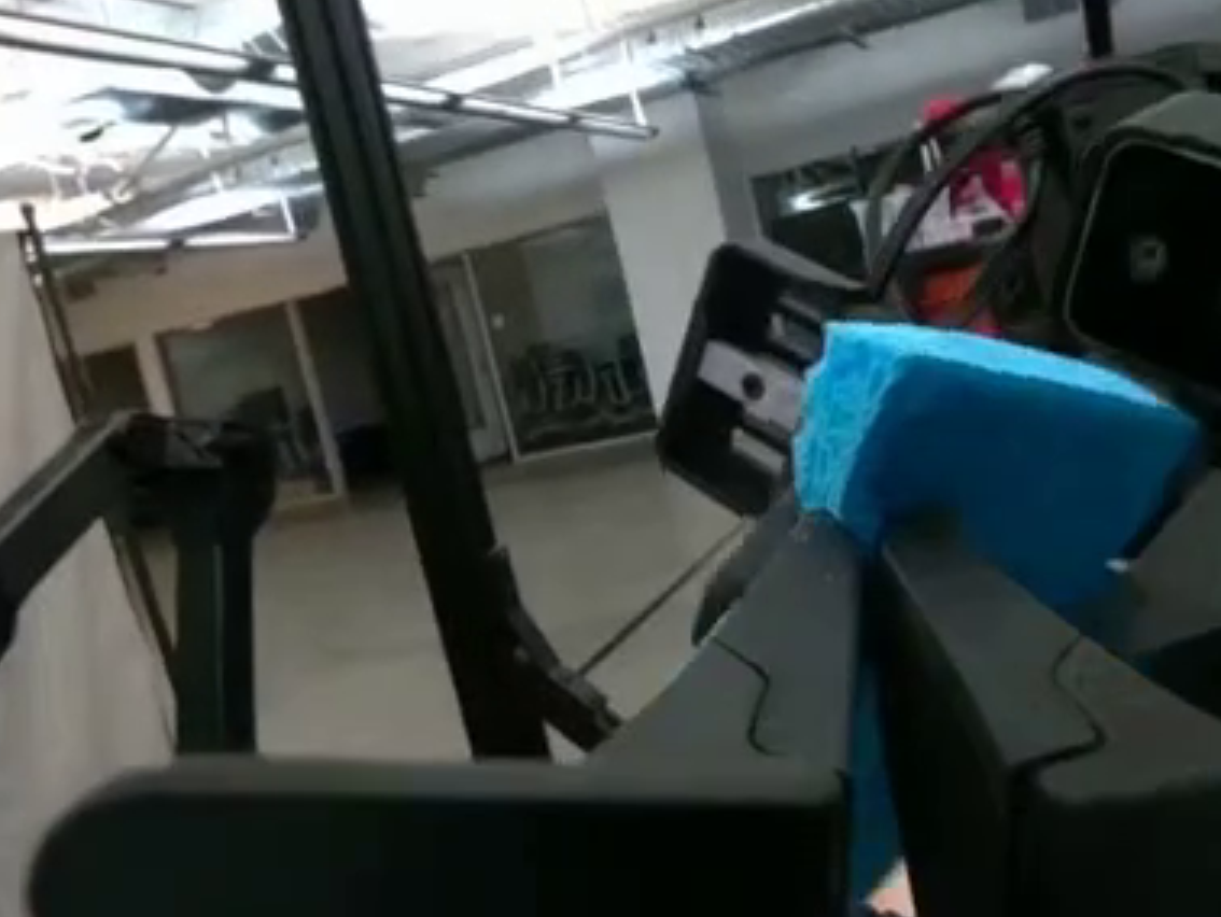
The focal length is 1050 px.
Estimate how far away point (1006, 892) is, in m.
0.063
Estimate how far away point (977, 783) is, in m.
0.067
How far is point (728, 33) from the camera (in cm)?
486.3
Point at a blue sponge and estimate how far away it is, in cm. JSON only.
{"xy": [977, 427], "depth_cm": 9.8}
